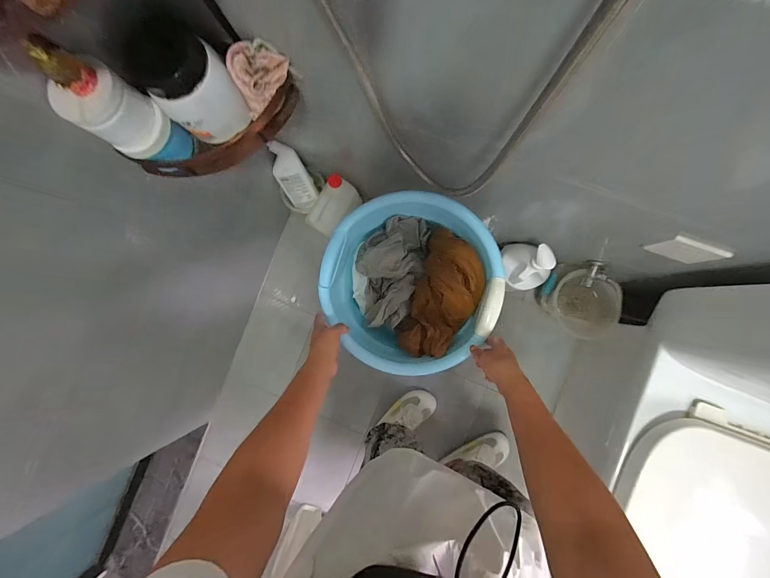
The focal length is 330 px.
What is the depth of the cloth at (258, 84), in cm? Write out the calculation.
Edges: (233, 43), (265, 108)
True size ≈ 10.4 cm
Size in pixels = √((265 − 233)² + (108 − 43)²) = 72 px
Depth = focal length × true size ÷ size in pixels = 330 × 10.4 ÷ 72 = 47.7 cm
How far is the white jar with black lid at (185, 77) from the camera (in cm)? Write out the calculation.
Edges: (132, 23), (241, 133)
True size ≈ 21.8 cm
Size in pixels = √((241 − 132)² + (133 − 23)²) = 155 px
Depth = focal length × true size ÷ size in pixels = 330 × 21.8 ÷ 155 = 46.4 cm
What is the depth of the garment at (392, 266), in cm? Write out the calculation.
Edges: (406, 216), (369, 327)
True size ≈ 24.4 cm
Size in pixels = √((406 − 369)² + (327 − 216)²) = 117 px
Depth = focal length × true size ÷ size in pixels = 330 × 24.4 ÷ 117 = 68.8 cm
